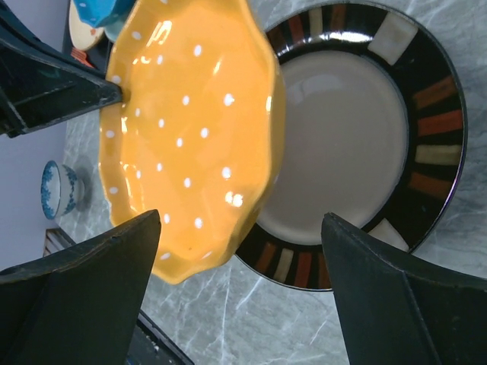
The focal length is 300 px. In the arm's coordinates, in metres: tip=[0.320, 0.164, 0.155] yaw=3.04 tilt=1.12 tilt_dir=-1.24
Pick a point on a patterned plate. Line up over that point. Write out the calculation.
Patterned plate: pixel (376, 33)
Going straight down, the gripper lands at: (239, 217)
Offset right in the image ≈ 0.039 m
Offset up in the image ≈ 0.126 m
Image right, in the arm's axes = (cos(yaw), sin(yaw)) = (cos(3.04), sin(3.04)) = (-0.995, 0.101)
Image up, in the arm's axes = (-sin(yaw), cos(yaw)) = (-0.101, -0.995)
Move = offset right × image right + offset up × image up = 0.039 × (-0.995, 0.101) + 0.126 × (-0.101, -0.995) = (-0.052, -0.121) m
Goal = tip + move = (0.320, 0.164) + (-0.052, -0.121) = (0.268, 0.043) m
Distance to move = √((-0.052)² + (-0.121)²) = 0.132 m
Lined up before moving (within 0.02 m)? 0.132 ≥ 0.02, so no
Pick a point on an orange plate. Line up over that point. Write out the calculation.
Orange plate: pixel (192, 144)
Going straight down, the gripper lands at: (239, 217)
Offset right in the image ≈ -0.056 m
Offset up in the image ≈ 0.047 m
Image right, in the arm's axes = (cos(yaw), sin(yaw)) = (cos(3.04), sin(3.04)) = (-0.995, 0.101)
Image up, in the arm's axes = (-sin(yaw), cos(yaw)) = (-0.101, -0.995)
Move = offset right × image right + offset up × image up = -0.056 × (-0.995, 0.101) + 0.047 × (-0.101, -0.995) = (0.051, -0.052) m
Goal = tip + move = (0.320, 0.164) + (0.051, -0.052) = (0.371, 0.112) m
Distance to move = √(0.051² + (-0.052)²) = 0.073 m
Lined up before moving (within 0.02 m)? 0.073 ≥ 0.02, so no
